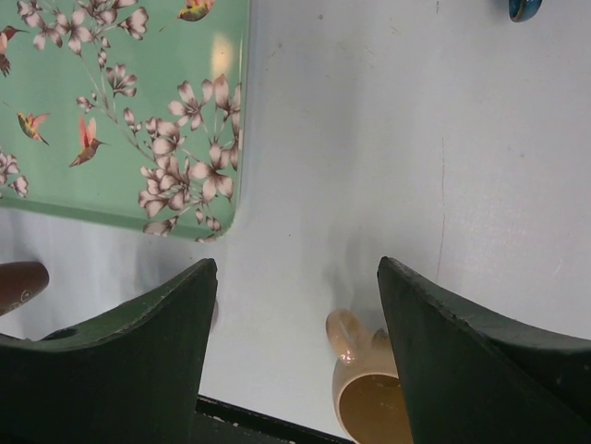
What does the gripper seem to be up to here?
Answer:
Probably reaching for a mug
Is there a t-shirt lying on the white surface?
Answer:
No, there is no t-shirt in view.
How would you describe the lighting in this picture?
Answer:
Dim and soft
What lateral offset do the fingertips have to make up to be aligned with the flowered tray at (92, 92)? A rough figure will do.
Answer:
left 24 cm
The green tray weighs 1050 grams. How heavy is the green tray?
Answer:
1050 grams
